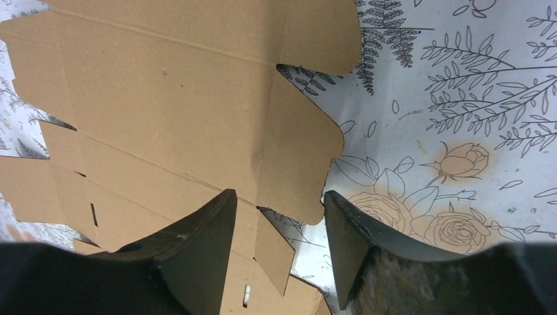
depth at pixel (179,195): 8.5 in.
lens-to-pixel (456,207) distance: 5.4 in.
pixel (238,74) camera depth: 6.0 in.
